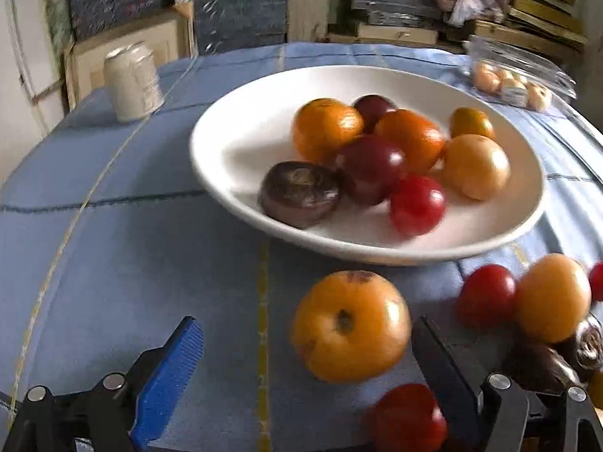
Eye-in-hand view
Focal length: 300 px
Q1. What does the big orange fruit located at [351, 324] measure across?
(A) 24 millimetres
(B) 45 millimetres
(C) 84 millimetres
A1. B

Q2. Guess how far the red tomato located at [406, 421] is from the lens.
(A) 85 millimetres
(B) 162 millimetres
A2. A

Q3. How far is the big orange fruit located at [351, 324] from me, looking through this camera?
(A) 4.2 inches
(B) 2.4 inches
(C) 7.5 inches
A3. A

